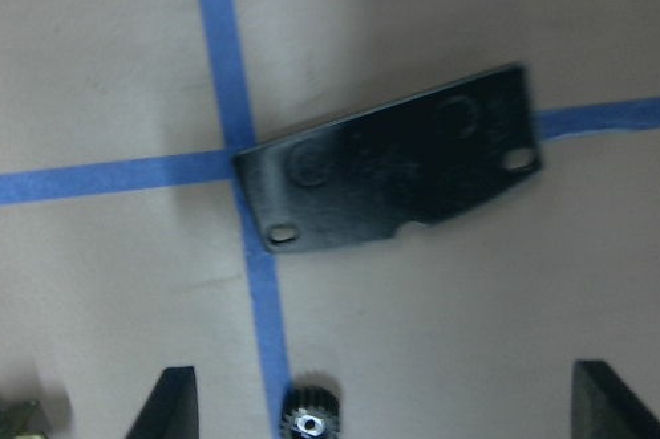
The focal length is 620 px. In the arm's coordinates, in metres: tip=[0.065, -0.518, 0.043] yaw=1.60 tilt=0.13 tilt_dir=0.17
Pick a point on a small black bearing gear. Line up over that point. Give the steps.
Small black bearing gear: pixel (310, 425)
Where the gripper would land: (367, 291)
Error right in the picture ≈ -0.021 m
Error up in the picture ≈ -0.048 m
Picture right, in the arm's axes = (cos(yaw), sin(yaw)) = (cos(1.60), sin(1.60)) = (-0.029, 1.000)
Picture up, in the arm's axes = (-sin(yaw), cos(yaw)) = (-1.000, -0.029)
Move = error right × picture right + error up × picture up = -0.021 × (-0.029, 1.000) + (-0.048) × (-1.000, -0.029) = (0.049, -0.020) m
New position = tip + move = (0.065, -0.518) + (0.049, -0.020) = (0.114, -0.538) m
Length of the move = √(0.049² + (-0.020)²) = 0.053 m
Lined up before the move (within 0.02 m)? 0.053 ≥ 0.02, so no
